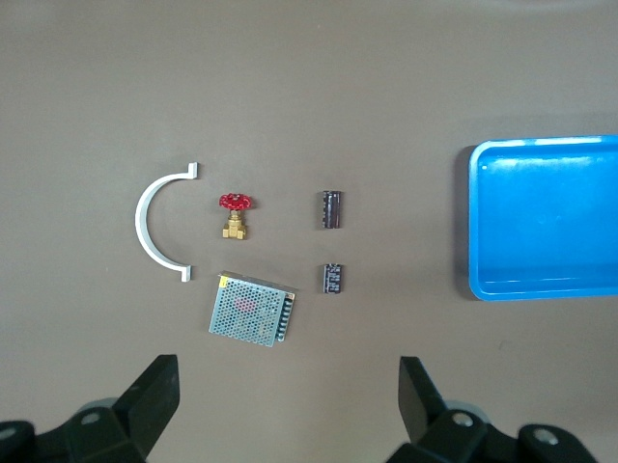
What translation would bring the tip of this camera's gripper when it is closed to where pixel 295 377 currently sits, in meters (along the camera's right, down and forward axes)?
(-0.019, 0.192, 0.504)

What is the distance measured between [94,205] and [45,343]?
266 mm

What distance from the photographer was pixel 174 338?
26.02 inches

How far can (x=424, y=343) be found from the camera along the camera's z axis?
0.662 metres

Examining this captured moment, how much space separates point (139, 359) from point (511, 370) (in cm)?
66.7

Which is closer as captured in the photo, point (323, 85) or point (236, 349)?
point (323, 85)

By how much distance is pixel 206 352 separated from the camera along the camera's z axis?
2.177 feet

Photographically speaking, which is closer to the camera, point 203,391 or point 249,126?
point 249,126

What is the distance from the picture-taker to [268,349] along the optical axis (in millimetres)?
663

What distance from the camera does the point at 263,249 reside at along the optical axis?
644 millimetres

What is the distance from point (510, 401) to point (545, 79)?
565 millimetres

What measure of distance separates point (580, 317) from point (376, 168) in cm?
45.1

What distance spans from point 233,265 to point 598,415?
712 millimetres

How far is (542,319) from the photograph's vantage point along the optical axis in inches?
25.87

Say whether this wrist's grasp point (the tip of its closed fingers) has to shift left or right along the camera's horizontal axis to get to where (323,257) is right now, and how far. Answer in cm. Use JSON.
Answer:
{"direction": "right", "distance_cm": 3.1}

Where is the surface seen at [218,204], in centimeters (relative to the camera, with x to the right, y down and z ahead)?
(-15.9, -5.4, 63.6)

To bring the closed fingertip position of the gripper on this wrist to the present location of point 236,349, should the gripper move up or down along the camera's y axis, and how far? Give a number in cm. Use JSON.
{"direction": "down", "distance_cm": 14.0}

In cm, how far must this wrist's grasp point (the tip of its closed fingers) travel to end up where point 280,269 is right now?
48.6

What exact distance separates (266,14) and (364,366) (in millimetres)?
619

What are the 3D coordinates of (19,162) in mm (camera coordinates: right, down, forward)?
(-495, -124, 628)

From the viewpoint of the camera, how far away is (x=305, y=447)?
2.239 ft

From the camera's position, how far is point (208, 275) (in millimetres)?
649

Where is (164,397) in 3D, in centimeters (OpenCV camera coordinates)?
(-5.5, 6.0, 13.8)

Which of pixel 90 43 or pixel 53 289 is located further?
pixel 53 289

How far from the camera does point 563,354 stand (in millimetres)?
664
